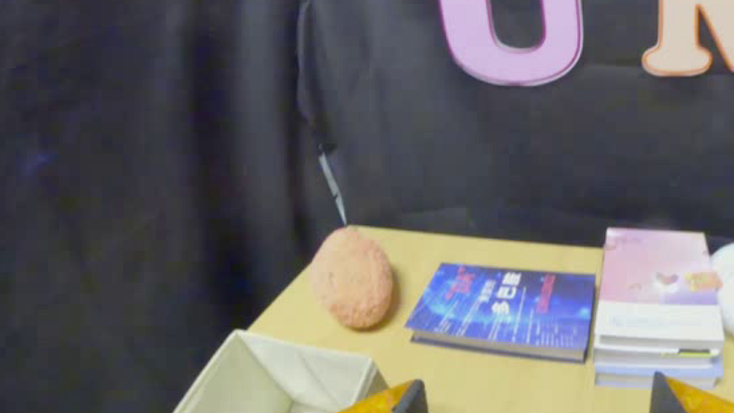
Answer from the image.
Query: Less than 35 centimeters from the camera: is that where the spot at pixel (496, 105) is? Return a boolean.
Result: false
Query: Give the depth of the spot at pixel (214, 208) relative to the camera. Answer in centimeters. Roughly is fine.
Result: Depth: 91 centimeters.
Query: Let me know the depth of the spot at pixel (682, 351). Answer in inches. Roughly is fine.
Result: Roughly 15 inches.
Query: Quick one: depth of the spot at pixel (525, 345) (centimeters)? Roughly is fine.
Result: Depth: 53 centimeters.
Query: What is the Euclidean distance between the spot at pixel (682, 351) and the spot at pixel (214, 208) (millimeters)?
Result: roughly 887 millimeters
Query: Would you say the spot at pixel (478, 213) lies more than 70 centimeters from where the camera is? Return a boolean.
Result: true
